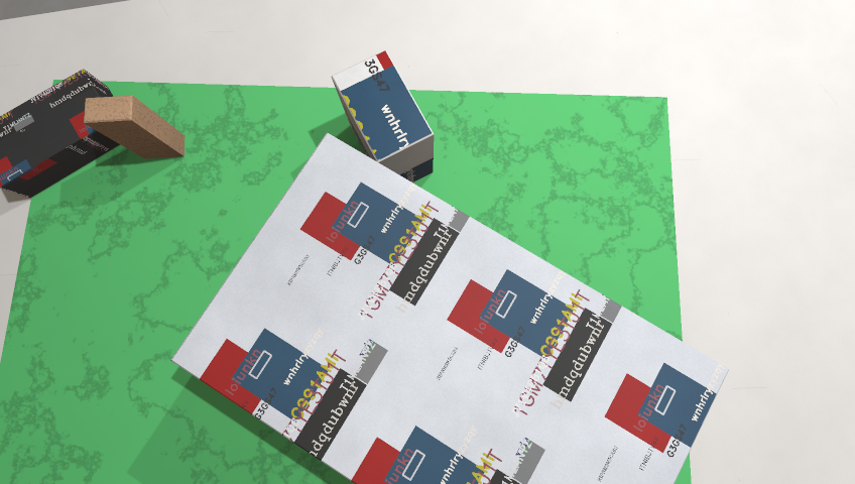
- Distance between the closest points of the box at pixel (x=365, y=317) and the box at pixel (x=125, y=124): 11.2 centimeters
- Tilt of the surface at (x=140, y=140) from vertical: 0°
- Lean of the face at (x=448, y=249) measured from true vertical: 90°
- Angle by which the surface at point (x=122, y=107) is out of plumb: 90°
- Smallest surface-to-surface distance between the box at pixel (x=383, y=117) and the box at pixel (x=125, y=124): 12.1 centimeters
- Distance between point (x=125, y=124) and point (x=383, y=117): 15.9 centimeters
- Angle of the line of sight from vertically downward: 10°
